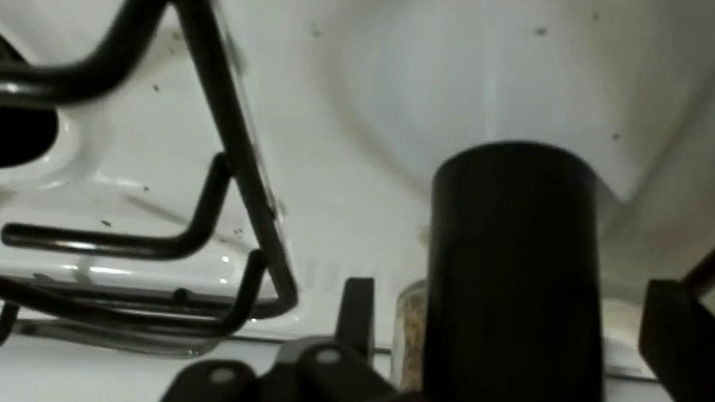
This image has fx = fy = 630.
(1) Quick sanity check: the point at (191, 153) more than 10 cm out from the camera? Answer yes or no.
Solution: yes
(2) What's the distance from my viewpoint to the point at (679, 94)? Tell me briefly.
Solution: Roughly 12.5 cm.
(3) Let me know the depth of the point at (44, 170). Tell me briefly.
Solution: About 22.6 cm.
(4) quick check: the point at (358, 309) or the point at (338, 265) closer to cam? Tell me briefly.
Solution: Should be the point at (358, 309).
